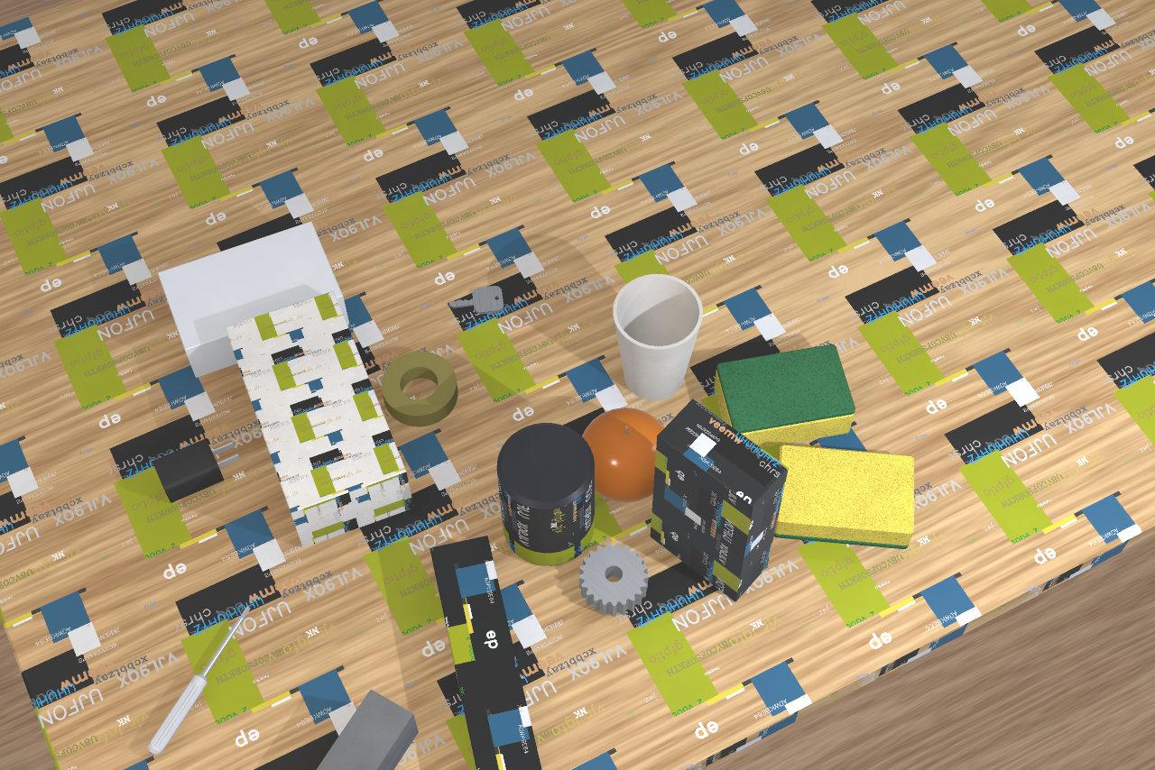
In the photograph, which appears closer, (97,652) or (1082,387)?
(97,652)

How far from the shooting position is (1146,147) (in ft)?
5.09

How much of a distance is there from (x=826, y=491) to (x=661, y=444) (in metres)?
0.19

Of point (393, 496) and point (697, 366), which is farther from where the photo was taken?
point (697, 366)

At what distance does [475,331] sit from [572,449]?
0.23 meters

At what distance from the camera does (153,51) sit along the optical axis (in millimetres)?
1621

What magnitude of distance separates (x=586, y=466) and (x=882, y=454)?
256mm

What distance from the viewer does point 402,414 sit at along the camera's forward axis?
1.39 metres

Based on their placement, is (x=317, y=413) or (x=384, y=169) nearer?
(x=317, y=413)

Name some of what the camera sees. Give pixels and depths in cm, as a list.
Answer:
- sponge [846,497]: 133.5 cm

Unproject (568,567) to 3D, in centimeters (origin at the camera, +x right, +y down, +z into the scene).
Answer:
(-0.8, 14.6, 134.0)

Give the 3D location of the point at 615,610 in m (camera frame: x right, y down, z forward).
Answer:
(0.030, 0.177, 1.310)

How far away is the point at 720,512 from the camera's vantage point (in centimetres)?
122.3

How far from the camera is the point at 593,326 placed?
1456mm

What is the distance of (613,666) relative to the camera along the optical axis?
51.08 inches

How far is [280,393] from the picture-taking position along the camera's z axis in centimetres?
134.9

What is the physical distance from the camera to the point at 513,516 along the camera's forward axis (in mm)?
1281

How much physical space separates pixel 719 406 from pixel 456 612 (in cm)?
29.3
